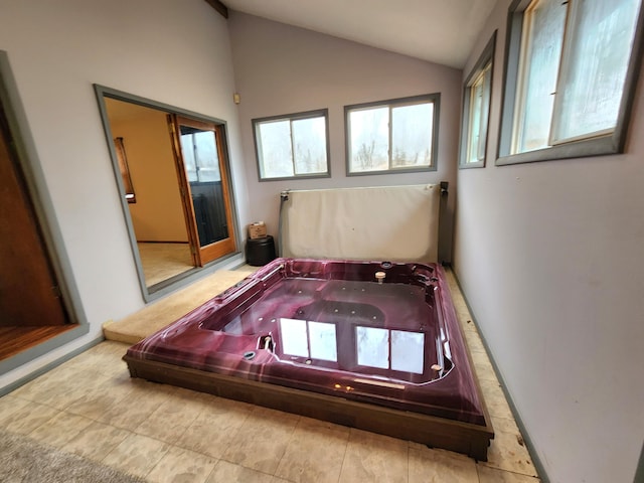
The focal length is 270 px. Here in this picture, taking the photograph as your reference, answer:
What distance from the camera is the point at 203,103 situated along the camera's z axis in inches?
137

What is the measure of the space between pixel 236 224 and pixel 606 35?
3994 mm

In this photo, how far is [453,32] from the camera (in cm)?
237

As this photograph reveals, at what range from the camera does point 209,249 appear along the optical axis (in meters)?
3.74

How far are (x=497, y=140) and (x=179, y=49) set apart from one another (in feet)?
11.4

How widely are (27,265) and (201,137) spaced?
2356 millimetres

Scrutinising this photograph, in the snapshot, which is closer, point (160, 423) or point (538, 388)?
point (538, 388)

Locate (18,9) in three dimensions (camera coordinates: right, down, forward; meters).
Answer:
(-2.04, -1.56, 1.80)

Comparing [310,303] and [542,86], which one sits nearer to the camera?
[542,86]

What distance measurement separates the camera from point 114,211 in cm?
242

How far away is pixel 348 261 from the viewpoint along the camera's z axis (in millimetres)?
3295

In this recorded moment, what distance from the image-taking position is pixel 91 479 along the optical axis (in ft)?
3.82

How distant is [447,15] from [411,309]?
247 cm

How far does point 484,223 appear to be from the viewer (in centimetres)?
205

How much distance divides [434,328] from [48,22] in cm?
373

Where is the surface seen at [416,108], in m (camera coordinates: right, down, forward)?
(1.22, -1.73, 3.48)

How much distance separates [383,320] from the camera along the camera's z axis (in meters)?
2.40

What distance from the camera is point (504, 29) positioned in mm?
1724

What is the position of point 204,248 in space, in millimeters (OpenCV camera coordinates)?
(-1600, 89, 3650)

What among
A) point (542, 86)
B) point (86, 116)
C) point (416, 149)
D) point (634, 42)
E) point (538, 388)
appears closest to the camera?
point (634, 42)

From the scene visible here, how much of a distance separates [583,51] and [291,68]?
3.53 metres

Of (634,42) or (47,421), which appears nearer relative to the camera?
(634,42)

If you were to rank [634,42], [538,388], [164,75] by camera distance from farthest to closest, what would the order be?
1. [164,75]
2. [538,388]
3. [634,42]
